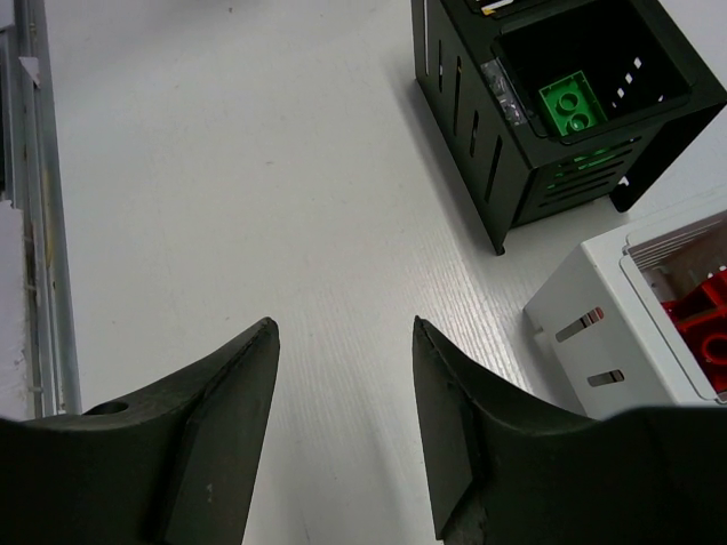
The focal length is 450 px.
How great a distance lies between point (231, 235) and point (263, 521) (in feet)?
0.743

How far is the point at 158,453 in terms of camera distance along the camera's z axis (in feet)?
0.205

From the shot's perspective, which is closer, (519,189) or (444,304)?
(519,189)

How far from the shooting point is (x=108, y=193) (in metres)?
0.424

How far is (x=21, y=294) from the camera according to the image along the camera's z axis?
397mm

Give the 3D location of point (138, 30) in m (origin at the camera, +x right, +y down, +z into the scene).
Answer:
(-0.245, -0.265, 0.488)

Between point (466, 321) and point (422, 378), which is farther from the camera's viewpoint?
point (466, 321)

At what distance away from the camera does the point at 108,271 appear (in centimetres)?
39.6

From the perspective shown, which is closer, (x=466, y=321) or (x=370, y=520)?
(x=370, y=520)

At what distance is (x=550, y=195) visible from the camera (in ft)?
0.974

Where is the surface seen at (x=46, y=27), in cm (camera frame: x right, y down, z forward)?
(-36.3, -28.0, 51.2)

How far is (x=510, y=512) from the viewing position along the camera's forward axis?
0.060m

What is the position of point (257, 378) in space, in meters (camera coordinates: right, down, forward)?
(-0.028, 0.029, 0.120)

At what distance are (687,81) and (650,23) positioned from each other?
41 mm

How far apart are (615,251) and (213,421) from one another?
195 millimetres

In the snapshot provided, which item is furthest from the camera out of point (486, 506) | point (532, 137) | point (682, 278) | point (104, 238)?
point (104, 238)

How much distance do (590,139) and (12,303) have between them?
0.470 m

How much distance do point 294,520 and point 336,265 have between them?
0.190 m

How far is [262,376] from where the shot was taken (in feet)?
0.416

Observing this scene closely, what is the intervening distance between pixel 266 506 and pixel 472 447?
295 millimetres

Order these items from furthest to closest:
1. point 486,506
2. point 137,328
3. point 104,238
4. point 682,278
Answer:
point 104,238 → point 137,328 → point 682,278 → point 486,506

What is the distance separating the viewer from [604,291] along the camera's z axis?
20.8cm

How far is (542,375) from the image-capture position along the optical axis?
0.317m
